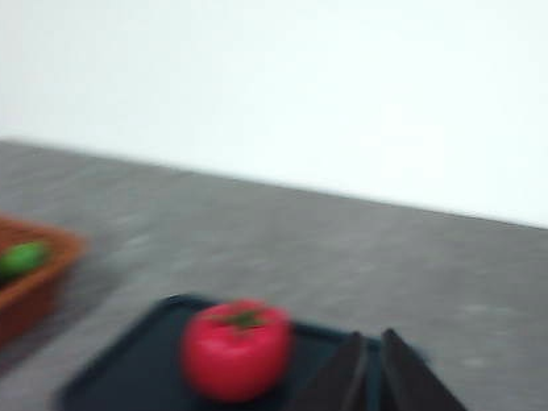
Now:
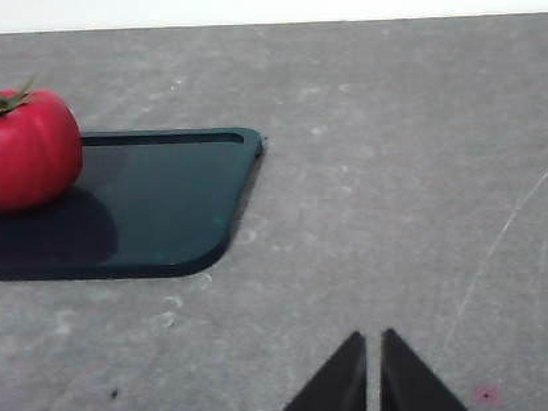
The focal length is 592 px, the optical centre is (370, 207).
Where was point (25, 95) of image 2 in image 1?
[259, 309]
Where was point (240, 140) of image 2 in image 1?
hidden
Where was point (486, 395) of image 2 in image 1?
out of view
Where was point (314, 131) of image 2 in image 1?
[473, 364]
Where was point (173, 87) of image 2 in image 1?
[360, 276]
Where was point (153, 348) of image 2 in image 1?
out of view
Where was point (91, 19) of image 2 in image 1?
[304, 180]
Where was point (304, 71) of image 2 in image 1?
[473, 284]
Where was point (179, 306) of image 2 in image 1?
out of view
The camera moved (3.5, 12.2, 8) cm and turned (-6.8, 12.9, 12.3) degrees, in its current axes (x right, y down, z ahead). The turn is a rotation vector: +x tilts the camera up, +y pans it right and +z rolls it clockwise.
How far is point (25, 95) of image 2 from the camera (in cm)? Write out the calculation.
Match in image 1: (259, 309)
Lens distortion: small
Corrected for the turn = (259, 309) rotated by (6.8, -12.9, -12.3) degrees = (135, 279)
Shift in y = 279 - 95 = 184 px
Pixels from centre = 279 - 207 = 72 px
Depth = (focal length × move down - pixels from centre × move ahead) / shift = (592 × 12.2 - 72 × 8) / 184 = (7222.4 - 576) / 184 = 6646.4 / 184 = 36.1 cm
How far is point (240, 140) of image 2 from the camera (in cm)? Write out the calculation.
Match in image 1: hidden, so can't triangulate
Estimated depth ≈ 43.3 cm
